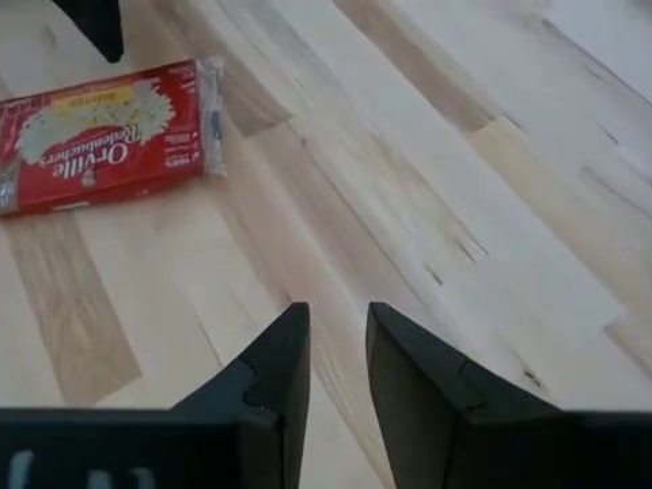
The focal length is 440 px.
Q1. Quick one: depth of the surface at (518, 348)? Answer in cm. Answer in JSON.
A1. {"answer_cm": 25.6}

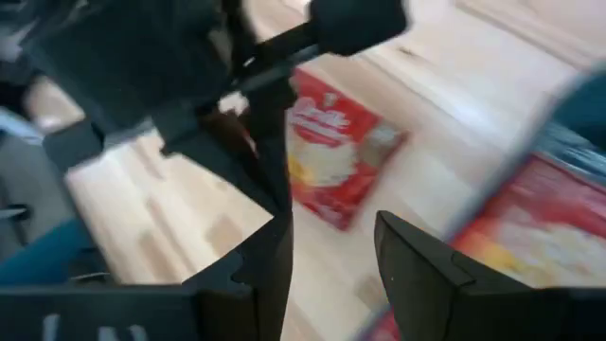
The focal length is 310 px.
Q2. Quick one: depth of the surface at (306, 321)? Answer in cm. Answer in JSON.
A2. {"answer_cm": 27.2}

